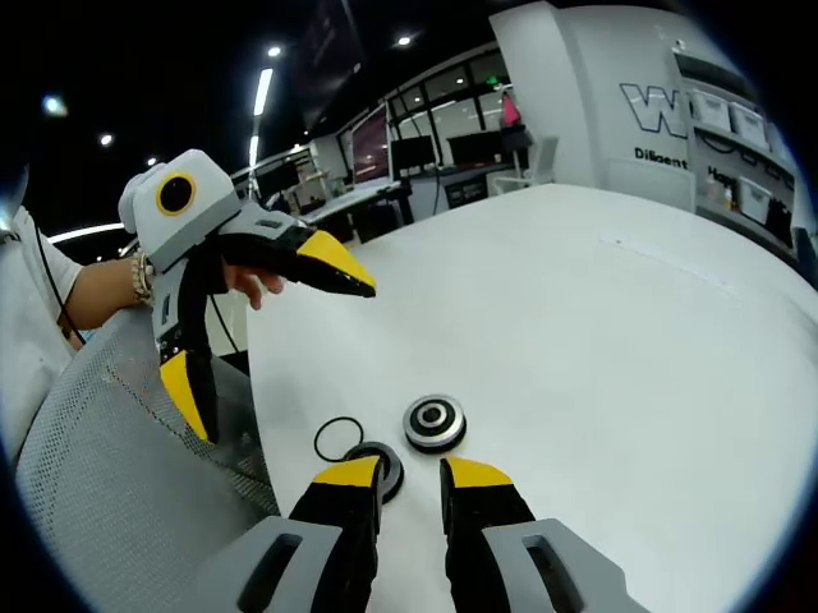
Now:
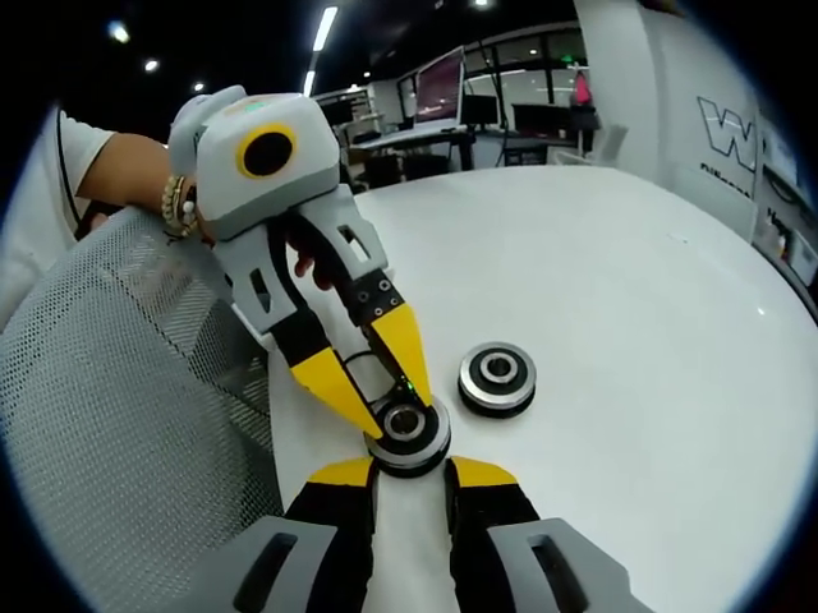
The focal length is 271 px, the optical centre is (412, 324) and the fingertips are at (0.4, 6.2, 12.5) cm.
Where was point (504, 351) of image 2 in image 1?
[436, 401]
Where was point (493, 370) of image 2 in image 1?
[428, 418]
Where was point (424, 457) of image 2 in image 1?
[385, 488]
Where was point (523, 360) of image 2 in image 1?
[451, 405]
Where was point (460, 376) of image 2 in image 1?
[404, 426]
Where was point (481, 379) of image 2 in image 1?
[419, 427]
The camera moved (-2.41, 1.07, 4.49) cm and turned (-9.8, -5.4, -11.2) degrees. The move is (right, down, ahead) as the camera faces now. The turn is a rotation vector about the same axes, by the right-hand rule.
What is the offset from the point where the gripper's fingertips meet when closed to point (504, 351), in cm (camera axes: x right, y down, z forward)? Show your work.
In image 1: (436, 401)
Lens distortion: small
Without the rotation = (436, 401) rotated by (9.8, 5.4, 11.2) degrees = (450, 359)
Shift in x = 450 − 504 = -54 px
Pixels from centre = 450 − 412 = 38 px
Depth = (focal length × move right − pixels from centre × move ahead) / shift = (271 × (-2.41) − 38 × 4.49) / (-54) = (-653.11 − 170.62) / (-54) = -823.73 / (-54) = 15.3 cm
Right of the camera ≈ 5.4 cm
Down from the camera ≈ 1.6 cm
Offset = (right, down, depth) − fingertips = (5.4, 1.6, 15.3) − (0.4, 6.2, 12.5) = (5.0, -4.6, 2.8) cm
Between the fingers? no
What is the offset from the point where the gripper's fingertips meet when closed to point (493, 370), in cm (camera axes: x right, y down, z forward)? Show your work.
In image 1: (428, 418)
Lens distortion: small
Without the rotation = (428, 418) rotated by (9.8, 5.4, 11.2) degrees = (439, 373)
Shift in x = 439 − 493 = -54 px
Pixels from centre = 439 − 412 = 27 px
Depth = (focal length × move right − pixels from centre × move ahead) / shift = (271 × (-2.41) − 27 × 4.49) / (-54) = (-653.11 − 121.23) / (-54) = -774.34 / (-54) = 14.3 cm
Right of the camera ≈ 4.5 cm
Down from the camera ≈ 2.6 cm
Offset = (right, down, depth) − fingertips = (4.5, 2.6, 14.3) − (0.4, 6.2, 12.5) = (4.1, -3.6, 1.8) cm
Between the fingers? no
